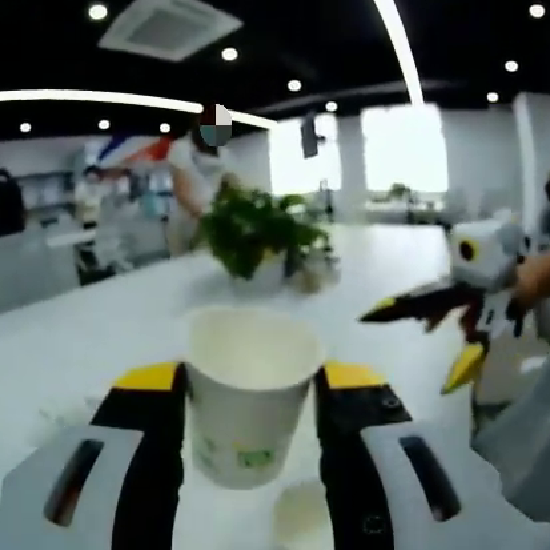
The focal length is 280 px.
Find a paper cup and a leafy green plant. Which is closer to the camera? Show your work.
Paper cup: pixel (253, 361), depth ≈ 9.8 cm
Leafy green plant: pixel (249, 227), depth ≈ 72.6 cm
Comparison: 9.8 < 72.6
Closer: paper cup
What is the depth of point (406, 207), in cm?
282.0
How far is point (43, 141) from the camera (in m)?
3.897
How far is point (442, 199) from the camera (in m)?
4.114
